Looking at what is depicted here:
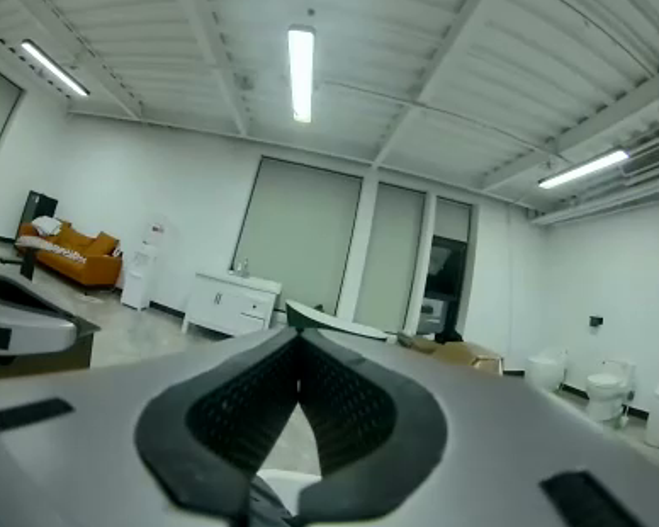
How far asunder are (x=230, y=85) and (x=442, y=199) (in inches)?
132.90

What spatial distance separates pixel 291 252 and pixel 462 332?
9.008 ft

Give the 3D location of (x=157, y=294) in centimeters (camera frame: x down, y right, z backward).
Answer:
(53.5, -238.7, -320.2)

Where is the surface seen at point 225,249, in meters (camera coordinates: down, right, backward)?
(-0.166, -1.436, -3.375)

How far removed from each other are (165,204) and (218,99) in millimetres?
1718

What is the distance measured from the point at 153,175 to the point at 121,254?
50.69 inches

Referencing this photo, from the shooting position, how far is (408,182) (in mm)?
3639

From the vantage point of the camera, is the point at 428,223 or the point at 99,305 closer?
the point at 99,305

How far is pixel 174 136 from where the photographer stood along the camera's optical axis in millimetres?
3213

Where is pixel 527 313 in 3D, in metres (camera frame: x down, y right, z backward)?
(0.936, 3.200, -3.769)

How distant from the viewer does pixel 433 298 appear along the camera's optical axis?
12.724ft

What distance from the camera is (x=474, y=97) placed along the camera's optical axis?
1895mm

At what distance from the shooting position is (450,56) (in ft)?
4.357

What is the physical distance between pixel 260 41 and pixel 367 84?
106.2cm

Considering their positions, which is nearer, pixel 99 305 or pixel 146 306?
pixel 99 305

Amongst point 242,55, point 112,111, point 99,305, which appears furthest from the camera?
point 112,111

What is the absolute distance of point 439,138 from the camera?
2698 mm

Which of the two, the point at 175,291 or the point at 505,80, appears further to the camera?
the point at 175,291

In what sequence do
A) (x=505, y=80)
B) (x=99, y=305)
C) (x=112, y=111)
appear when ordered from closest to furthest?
(x=505, y=80)
(x=99, y=305)
(x=112, y=111)

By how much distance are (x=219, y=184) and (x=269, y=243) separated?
1.131 m

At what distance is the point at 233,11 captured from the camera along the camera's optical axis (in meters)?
1.271

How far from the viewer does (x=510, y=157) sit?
2728 millimetres

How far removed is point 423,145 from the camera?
2925 mm
